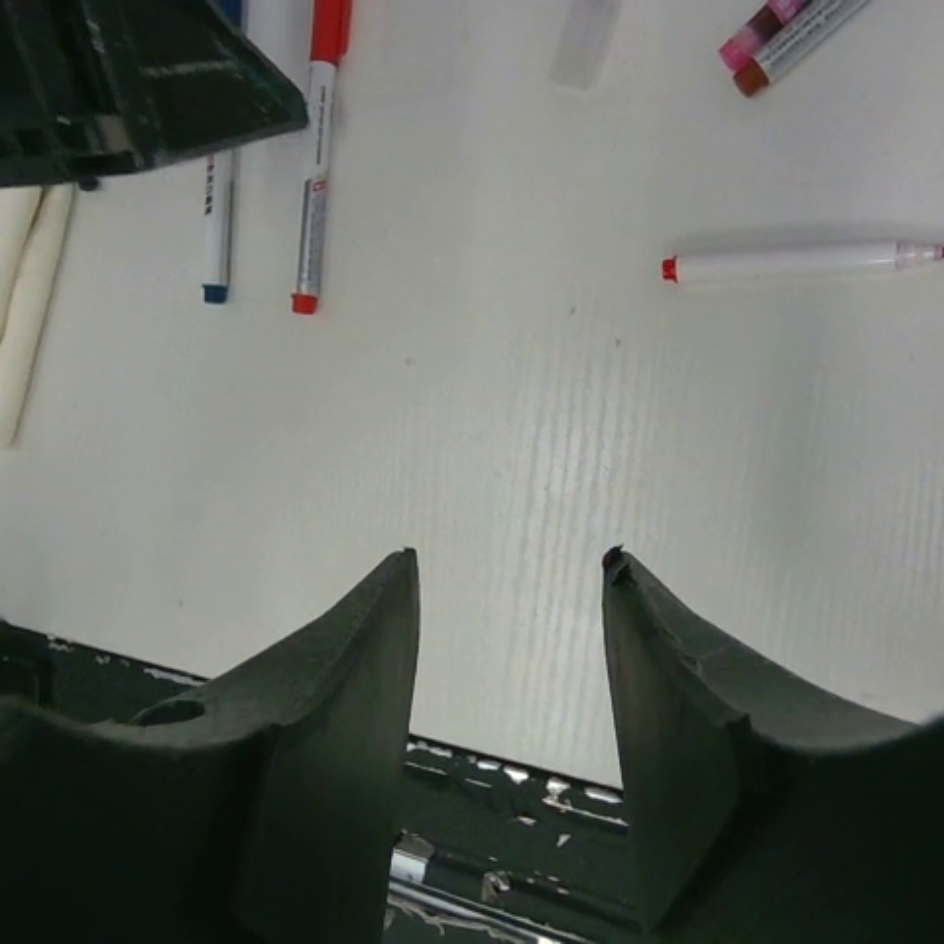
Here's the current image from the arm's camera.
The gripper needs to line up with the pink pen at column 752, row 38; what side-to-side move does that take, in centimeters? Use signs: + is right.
7.7
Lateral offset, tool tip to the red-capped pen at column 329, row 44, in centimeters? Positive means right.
-7.2
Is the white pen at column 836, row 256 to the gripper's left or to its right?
right
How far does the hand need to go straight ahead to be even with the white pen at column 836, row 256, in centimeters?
12.0
